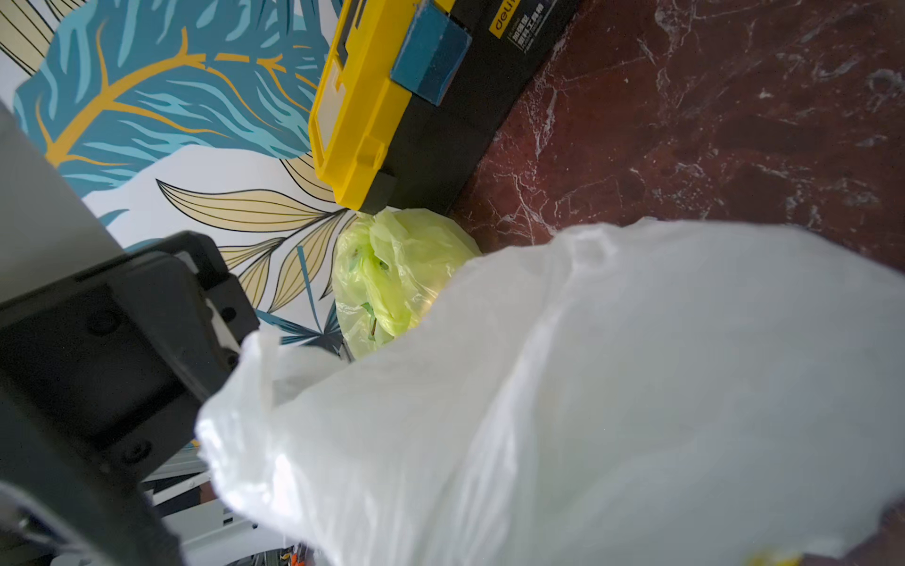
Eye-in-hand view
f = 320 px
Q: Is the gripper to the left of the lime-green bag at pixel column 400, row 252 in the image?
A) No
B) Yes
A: A
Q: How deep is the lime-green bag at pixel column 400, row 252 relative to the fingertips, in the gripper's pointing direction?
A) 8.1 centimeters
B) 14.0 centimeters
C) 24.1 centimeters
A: C
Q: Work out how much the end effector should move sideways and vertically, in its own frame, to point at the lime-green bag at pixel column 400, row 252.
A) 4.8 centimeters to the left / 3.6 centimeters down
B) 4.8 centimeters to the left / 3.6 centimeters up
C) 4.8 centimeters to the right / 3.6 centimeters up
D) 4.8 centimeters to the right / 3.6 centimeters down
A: A
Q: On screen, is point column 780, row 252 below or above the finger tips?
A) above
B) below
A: A
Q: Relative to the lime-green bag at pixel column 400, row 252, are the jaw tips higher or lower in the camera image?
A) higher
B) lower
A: B
